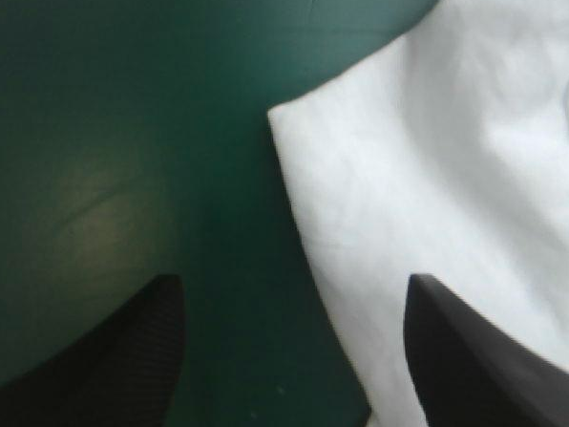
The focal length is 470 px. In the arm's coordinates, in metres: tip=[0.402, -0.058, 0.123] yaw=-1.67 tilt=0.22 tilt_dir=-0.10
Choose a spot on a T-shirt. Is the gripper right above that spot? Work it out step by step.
T-shirt: pixel (450, 189)
Going straight down, the gripper lands at: (297, 262)
Gap right in the picture ≈ 0.049 m
Gap up in the picture ≈ 0.023 m
Picture right, in the arm's axes = (cos(yaw), sin(yaw)) = (cos(-1.67), sin(-1.67)) = (-0.099, -0.995)
Picture up, in the arm's axes = (-sin(yaw), cos(yaw)) = (0.995, -0.099)
Move = gap right × picture right + gap up × picture up = 0.049 × (-0.099, -0.995) + 0.023 × (0.995, -0.099) = (0.018, -0.051) m
Target = tip + move = (0.402, -0.058) + (0.018, -0.051) = (0.420, -0.109) m
Length of the move = √(0.018² + (-0.051)²) = 0.054 m
Lined up (within 0.02 m)? 0.054 ≥ 0.02, so no
